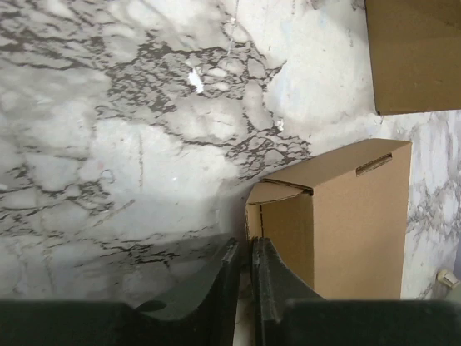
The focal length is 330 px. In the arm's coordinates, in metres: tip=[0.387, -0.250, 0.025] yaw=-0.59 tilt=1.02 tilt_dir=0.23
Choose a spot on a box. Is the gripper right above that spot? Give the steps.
Box: at (424, 61)
Spot straight below the gripper: (231, 240)
Error right in the picture ≈ 0.136 m
Error up in the picture ≈ 0.097 m
Picture right, in the arm's axes = (cos(yaw), sin(yaw)) = (cos(-0.59), sin(-0.59)) = (0.831, -0.556)
Picture up, in the arm's axes = (-sin(yaw), cos(yaw)) = (0.556, 0.831)
Move = error right × picture right + error up × picture up = 0.136 × (0.831, -0.556) + 0.097 × (0.556, 0.831) = (0.167, 0.005) m
New position = tip + move = (0.387, -0.250) + (0.167, 0.005) = (0.554, -0.245) m
Distance to move = √(0.167² + 0.005²) = 0.167 m
Lined up (within 0.02 m)? 0.167 ≥ 0.02, so no
